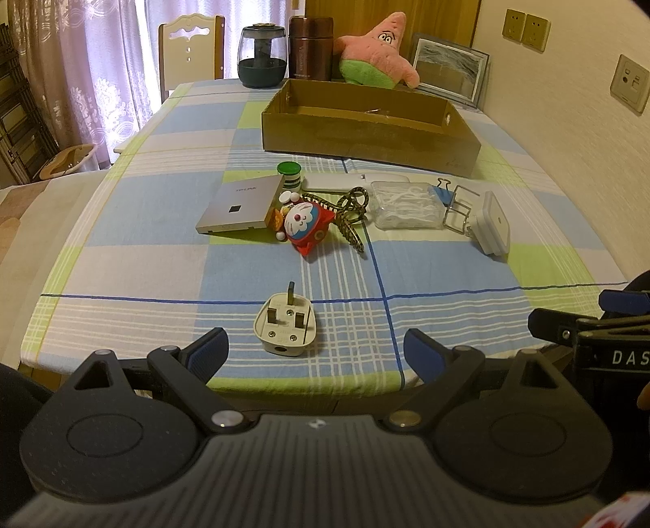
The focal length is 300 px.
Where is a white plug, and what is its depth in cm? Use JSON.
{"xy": [285, 328], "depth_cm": 23.2}
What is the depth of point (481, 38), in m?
0.606
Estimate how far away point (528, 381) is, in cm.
7.4
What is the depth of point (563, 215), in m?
0.401
